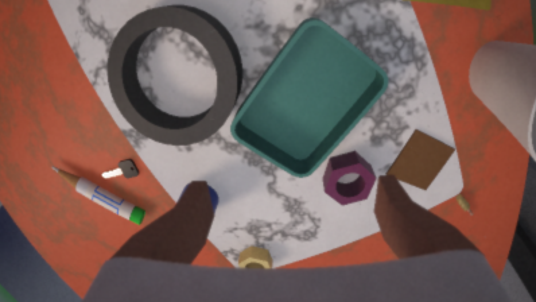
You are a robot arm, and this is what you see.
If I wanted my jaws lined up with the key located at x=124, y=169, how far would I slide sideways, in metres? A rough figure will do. left by 0.16
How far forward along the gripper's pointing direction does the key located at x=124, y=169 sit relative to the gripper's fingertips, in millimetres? 115
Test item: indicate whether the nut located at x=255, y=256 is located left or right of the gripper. left
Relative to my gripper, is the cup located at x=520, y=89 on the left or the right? right
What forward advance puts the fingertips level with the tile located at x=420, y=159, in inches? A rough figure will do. 4
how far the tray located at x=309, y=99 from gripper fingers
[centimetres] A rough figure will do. 11
